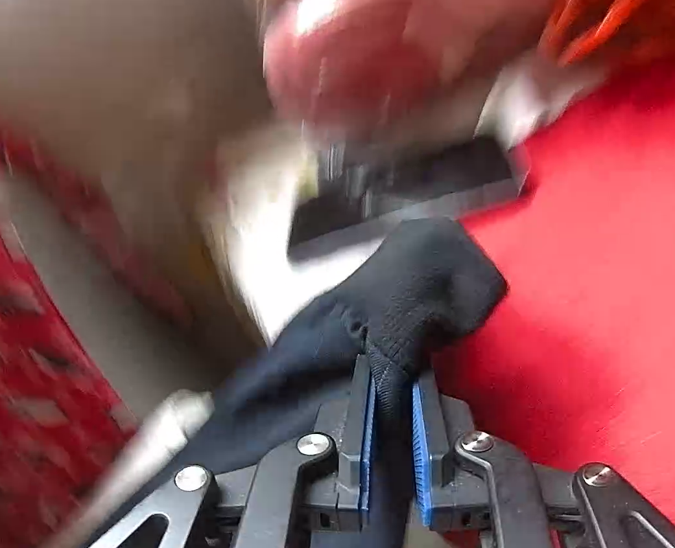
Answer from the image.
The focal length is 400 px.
Q1. Can you tell me which is farther away, the dark flat phone near (414, 188) or the point at (424, 289)?
A1. the dark flat phone near (414, 188)

Q2. The point at (432, 101) is how far from the camera in centimeters?
A2. ~25.3 cm

Q3. Could you check if the point at (602, 230) is closer to the camera than 7 cm? (Y/N)
A3. N

Q4. From where this photo was taken, how far away is the point at (310, 105) in centimeters?
A4. ~26.8 cm

Q5. Can you tell how far the point at (368, 390) is from the camera in centimeters?
A5. ~9.9 cm

Q6. So how far away from us is the point at (306, 83) in this picture in centimeters?
A6. ~25.4 cm

Q7. distance from camera to the point at (347, 349) in centimeters?
A7. ~11.6 cm

